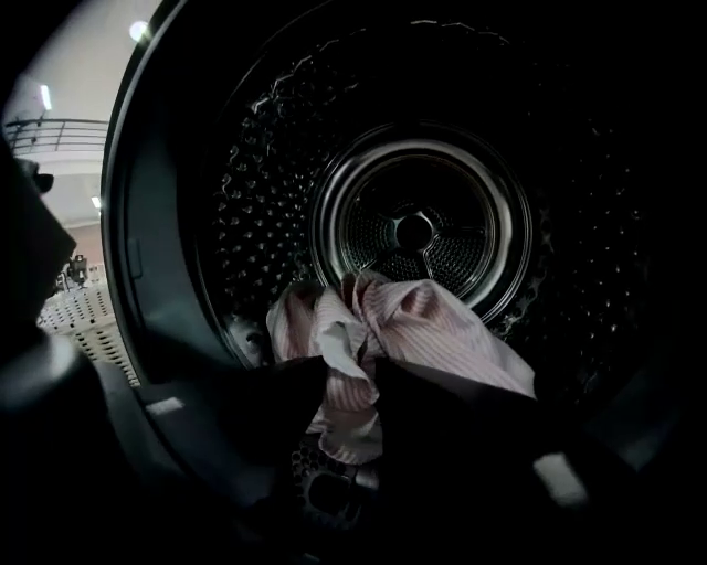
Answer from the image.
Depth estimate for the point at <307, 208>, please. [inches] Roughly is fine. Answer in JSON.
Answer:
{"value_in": 15}
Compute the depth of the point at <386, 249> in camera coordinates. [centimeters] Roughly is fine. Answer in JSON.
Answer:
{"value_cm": 41}
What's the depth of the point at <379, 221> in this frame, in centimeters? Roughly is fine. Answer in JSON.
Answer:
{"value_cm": 40}
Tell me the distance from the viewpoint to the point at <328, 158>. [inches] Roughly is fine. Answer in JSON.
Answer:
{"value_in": 13}
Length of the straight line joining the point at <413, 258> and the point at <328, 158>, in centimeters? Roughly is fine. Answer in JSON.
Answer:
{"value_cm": 31}
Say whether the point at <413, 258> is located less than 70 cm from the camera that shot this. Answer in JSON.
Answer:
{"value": true}
